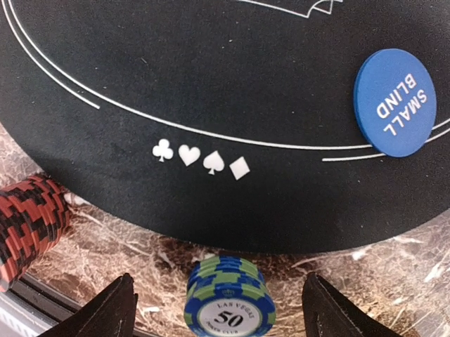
Give the distance from the end effector fingertips to the blue marker disc near [396, 105]. [cm] A rough figure will do.
11
